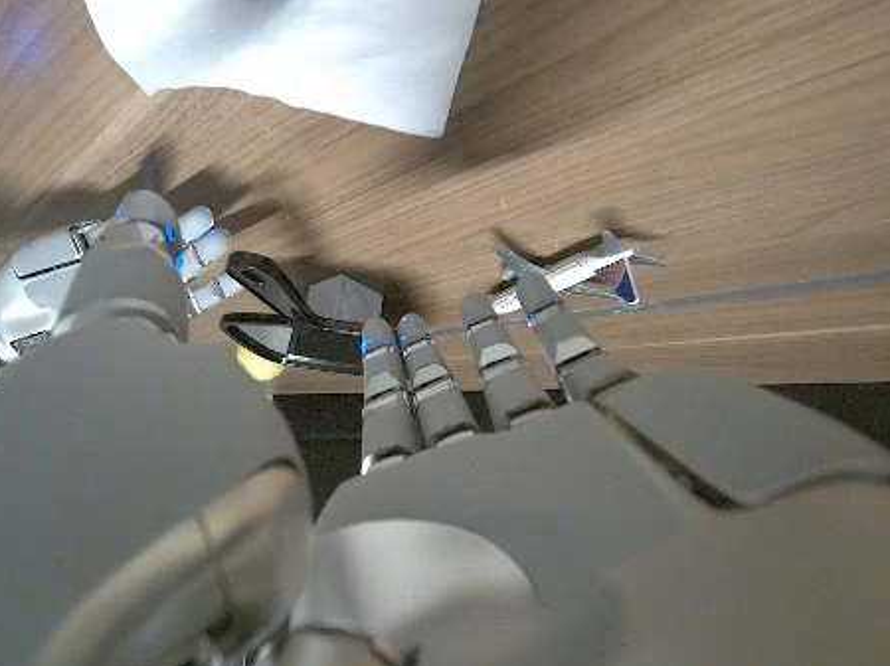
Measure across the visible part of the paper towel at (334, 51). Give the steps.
Real span ≈ 15.3 cm
Opposite edges: (109, 51), (463, 51)
Apparent span = 463 - 109 = 354 px
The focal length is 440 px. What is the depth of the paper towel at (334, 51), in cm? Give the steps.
Depth = focal length · real span / apparent span = 440 · 15.3 / 354 = 19.0 cm
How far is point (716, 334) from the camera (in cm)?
39.8
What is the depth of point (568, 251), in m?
0.309
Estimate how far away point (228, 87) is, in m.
0.220
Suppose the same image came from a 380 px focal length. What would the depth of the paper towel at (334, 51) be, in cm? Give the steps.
Depth = focal length · real span / apparent span = 380 · 15.3 / 354 = 16.4 cm
